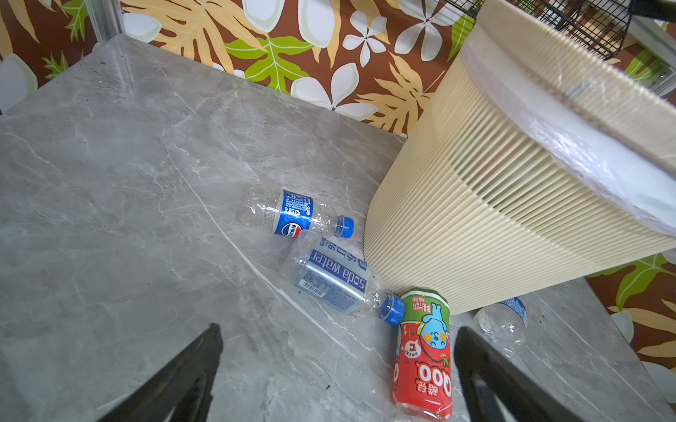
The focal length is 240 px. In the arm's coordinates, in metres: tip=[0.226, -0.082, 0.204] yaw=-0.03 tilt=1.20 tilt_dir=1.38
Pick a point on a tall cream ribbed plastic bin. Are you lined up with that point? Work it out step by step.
Tall cream ribbed plastic bin: at (487, 224)
Going straight down, the gripper lands at: (258, 394)
Offset right in the image: about 0.155 m
Offset up in the image: about 0.106 m
Image right, in the arm's axes = (cos(yaw), sin(yaw)) = (cos(-0.03), sin(-0.03)) = (1.000, -0.030)
Image up, in the arm's axes = (-sin(yaw), cos(yaw)) = (0.030, 1.000)
Move = offset right * image right + offset up * image up = 0.155 * (1.000, -0.030) + 0.106 * (0.030, 1.000) = (0.158, 0.101) m
Goal = tip + move = (0.226, -0.082) + (0.158, 0.101) = (0.384, 0.019) m
Distance to move = sqrt(0.158^2 + 0.101^2) = 0.188 m
Lined up (within 0.02 m)? 0.188 >= 0.02, so no
